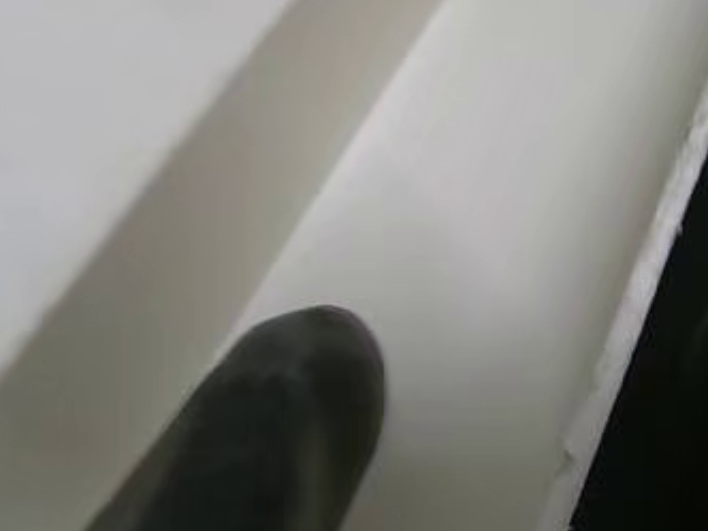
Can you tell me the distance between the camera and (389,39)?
169 millimetres

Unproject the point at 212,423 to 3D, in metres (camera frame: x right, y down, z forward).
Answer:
(-0.011, 0.013, 0.070)

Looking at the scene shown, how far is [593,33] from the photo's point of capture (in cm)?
16.2

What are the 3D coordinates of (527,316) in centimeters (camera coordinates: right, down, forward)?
(2.6, 0.7, 12.3)

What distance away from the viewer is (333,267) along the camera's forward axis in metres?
0.141

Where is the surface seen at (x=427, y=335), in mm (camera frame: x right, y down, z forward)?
(11, 10, 127)

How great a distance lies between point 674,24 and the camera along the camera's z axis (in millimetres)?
156

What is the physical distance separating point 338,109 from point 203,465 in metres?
0.103

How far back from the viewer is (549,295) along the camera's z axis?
0.125 m

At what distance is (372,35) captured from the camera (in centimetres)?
16.5

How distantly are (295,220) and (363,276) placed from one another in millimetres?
19

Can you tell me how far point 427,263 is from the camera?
13.8 centimetres

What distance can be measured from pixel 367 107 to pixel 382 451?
7.9 centimetres

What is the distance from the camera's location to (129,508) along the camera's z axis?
6.4 cm

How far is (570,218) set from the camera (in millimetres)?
134
